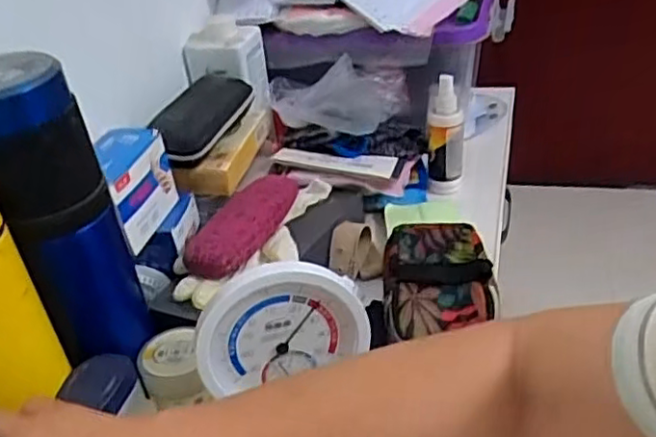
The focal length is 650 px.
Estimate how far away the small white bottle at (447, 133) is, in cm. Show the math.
Edges: (444, 74), (444, 193)
Actual size ≈ 13.5 cm
Size in pixels = 193 - 74 = 119 px
Depth = focal length × actual size / size in pixels = 650 × 13.5 / 119 = 73.7 cm
